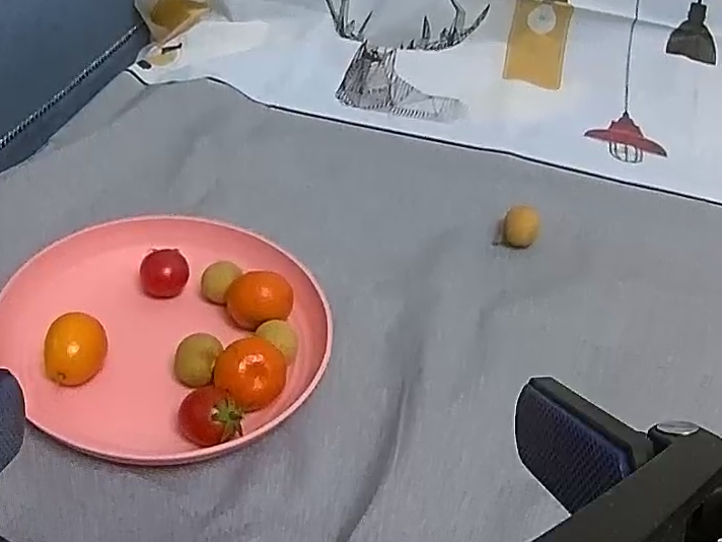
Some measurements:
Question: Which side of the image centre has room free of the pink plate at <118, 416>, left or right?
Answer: Right

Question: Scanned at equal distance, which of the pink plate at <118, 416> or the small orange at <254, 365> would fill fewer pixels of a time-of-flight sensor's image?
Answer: The small orange

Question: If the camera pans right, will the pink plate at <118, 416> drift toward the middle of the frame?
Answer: No

